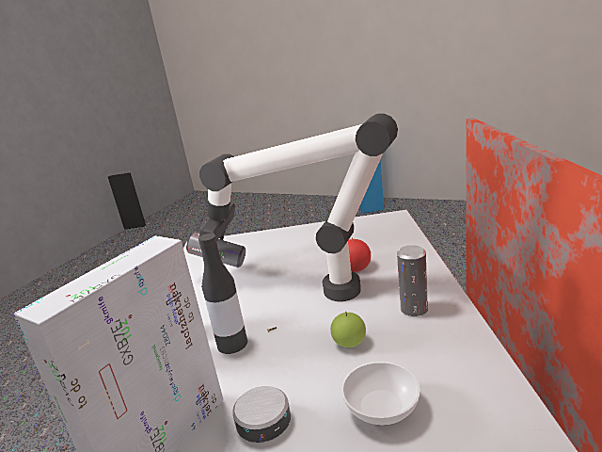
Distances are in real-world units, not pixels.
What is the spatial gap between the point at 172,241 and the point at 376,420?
37.7cm

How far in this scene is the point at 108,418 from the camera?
57.7 cm

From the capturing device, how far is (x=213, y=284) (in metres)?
0.818

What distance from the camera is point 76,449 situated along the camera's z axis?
0.598m

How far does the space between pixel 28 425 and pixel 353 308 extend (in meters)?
1.729

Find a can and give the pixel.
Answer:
[412, 281]

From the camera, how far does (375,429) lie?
26.22 inches

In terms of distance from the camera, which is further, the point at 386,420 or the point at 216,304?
the point at 216,304

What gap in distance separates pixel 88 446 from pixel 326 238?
0.540 meters

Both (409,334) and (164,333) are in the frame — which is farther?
(409,334)

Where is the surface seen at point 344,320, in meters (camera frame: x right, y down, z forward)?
(0.078, 0.168, 0.821)

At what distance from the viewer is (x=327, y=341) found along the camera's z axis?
0.867 meters

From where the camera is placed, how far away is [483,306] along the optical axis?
4.548ft

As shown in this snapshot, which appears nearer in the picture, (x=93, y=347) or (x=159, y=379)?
(x=93, y=347)

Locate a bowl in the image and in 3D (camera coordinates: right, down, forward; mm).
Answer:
(380,393), at (125, 262, 724)

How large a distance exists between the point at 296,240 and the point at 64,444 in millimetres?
1333

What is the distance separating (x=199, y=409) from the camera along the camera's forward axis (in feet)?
2.352

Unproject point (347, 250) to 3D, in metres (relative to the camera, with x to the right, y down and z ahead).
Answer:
(0.097, 0.050, 0.963)

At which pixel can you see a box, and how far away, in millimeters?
[126, 352], 590 millimeters

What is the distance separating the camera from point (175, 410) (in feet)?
2.208
